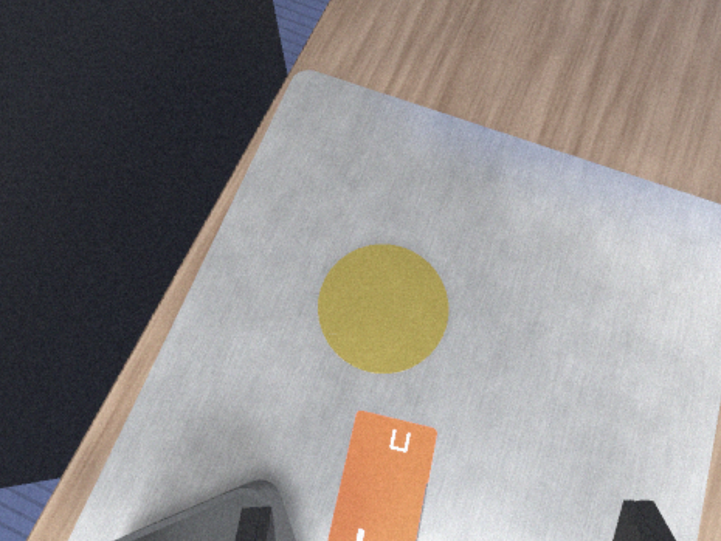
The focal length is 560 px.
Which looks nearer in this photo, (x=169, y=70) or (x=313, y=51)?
(x=313, y=51)

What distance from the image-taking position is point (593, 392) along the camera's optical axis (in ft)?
1.235

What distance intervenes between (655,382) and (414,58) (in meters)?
0.299

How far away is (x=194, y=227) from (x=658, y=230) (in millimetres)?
966

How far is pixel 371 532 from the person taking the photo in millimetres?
353

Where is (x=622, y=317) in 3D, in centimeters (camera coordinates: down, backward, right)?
(3.2, -39.0, 18.2)

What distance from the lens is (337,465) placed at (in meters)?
0.364

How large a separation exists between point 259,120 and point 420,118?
92.2cm

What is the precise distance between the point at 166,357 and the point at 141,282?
0.740 meters

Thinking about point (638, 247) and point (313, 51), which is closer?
point (638, 247)

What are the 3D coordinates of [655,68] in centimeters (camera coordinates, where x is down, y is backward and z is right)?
(-16.3, -44.5, 23.8)

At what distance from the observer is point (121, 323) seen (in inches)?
41.54

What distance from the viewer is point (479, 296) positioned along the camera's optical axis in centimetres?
39.3

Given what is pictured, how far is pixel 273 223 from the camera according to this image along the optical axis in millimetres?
407

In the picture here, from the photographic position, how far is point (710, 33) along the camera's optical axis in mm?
454

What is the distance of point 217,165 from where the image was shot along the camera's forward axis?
1.165 metres

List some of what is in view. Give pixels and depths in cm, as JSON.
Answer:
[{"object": "card", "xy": [382, 492], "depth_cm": 35.9}, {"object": "coaster", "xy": [383, 309], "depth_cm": 38.7}]
